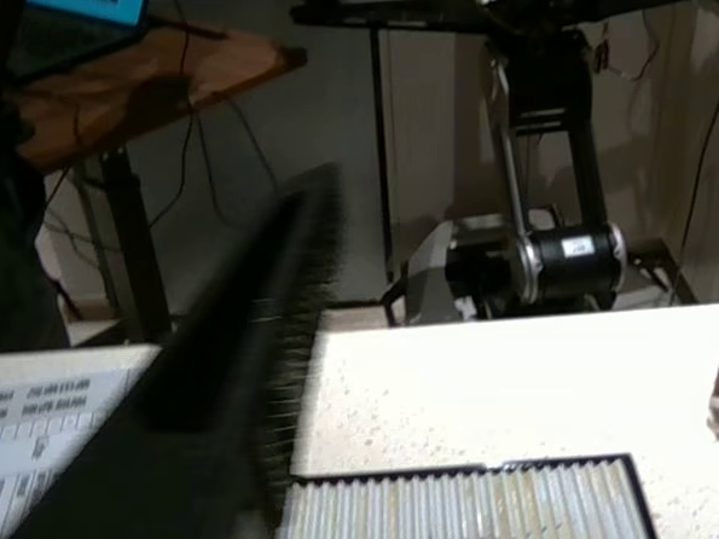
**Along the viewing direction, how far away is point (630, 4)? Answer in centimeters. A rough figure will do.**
approximately 121cm

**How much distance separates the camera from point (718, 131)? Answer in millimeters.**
approximately 1471mm

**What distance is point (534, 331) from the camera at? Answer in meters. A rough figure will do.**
approximately 0.56m

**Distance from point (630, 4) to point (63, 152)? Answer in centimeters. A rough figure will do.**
approximately 87cm

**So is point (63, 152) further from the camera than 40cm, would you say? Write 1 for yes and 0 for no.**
1

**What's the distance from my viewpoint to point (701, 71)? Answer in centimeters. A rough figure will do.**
approximately 151cm

